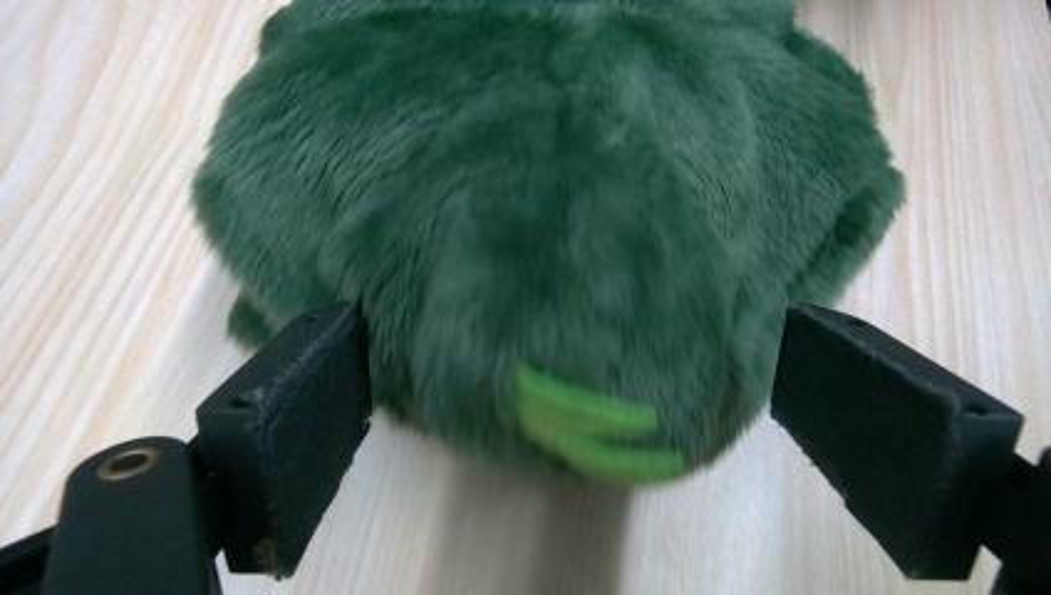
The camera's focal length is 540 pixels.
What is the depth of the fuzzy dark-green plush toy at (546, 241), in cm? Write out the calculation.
True size ≈ 13.0 cm
Edge pixels: (211, 241), (878, 241)
Apparent size = 878 − 211 = 667 px
Distance from the camera = focal length × true size ÷ apparent size = 540 × 13.0 ÷ 667 = 10.5 cm
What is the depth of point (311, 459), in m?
0.08
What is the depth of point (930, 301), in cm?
16.5
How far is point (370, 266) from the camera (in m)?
0.09
